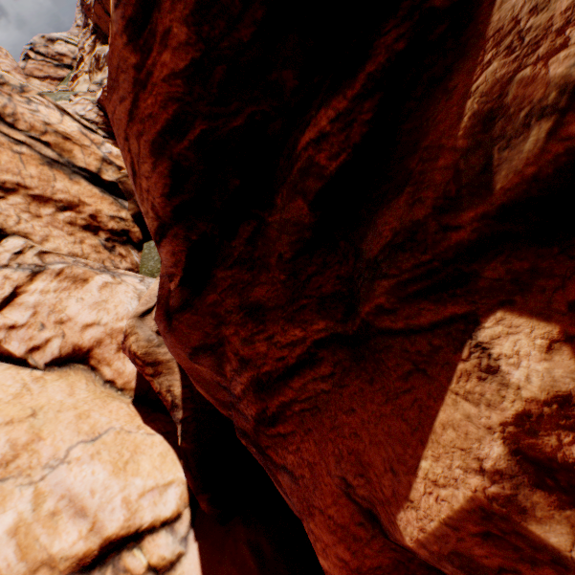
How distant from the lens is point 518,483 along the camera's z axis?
1775 millimetres

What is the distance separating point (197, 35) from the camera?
310 cm

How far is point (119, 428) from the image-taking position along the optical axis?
8.74 m

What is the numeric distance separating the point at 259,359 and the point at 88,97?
3955 cm

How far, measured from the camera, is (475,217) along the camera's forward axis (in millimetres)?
2124

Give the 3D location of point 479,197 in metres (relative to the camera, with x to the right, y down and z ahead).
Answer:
(1.29, -0.60, 2.09)

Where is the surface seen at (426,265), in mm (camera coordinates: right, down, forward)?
(1084, -168, 2411)

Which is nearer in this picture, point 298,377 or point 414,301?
point 414,301

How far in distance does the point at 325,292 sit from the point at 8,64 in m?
116

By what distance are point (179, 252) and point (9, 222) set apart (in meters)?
13.4

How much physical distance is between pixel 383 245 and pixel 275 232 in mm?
1734

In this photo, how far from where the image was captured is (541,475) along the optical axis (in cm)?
171

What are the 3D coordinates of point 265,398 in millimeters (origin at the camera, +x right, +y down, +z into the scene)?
(-304, 1549, 4217)

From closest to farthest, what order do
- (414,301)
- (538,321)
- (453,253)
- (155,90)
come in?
(538,321) → (453,253) → (414,301) → (155,90)

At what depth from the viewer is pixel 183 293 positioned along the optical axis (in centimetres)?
571

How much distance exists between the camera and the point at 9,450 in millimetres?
7623

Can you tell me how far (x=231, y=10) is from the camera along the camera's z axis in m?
2.96

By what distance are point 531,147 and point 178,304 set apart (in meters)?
5.38

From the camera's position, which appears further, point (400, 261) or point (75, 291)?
point (75, 291)

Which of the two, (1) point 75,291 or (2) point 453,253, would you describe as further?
(1) point 75,291

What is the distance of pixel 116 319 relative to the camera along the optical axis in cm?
1171

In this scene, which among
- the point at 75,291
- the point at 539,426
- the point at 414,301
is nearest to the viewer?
the point at 539,426

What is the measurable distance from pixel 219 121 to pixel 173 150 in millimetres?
652
